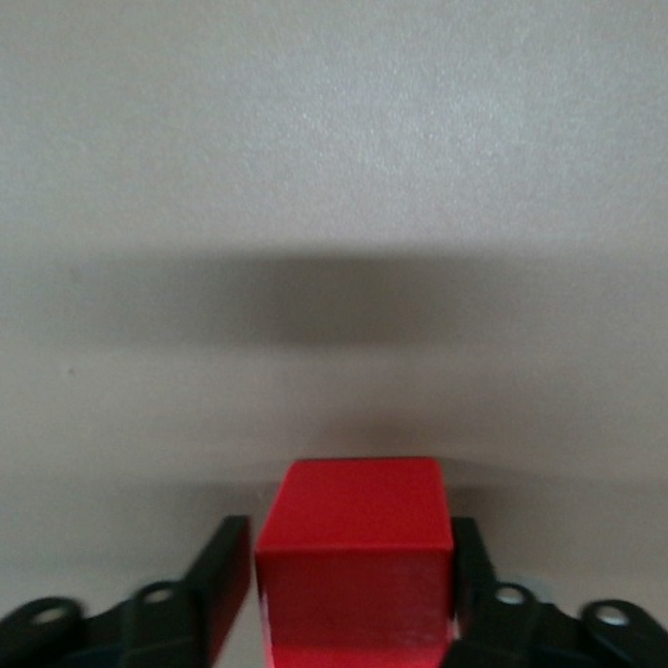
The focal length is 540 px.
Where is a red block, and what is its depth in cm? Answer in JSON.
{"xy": [355, 543], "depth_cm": 13.3}
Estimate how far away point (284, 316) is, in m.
0.16
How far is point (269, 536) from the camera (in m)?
0.14
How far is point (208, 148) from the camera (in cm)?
15.3
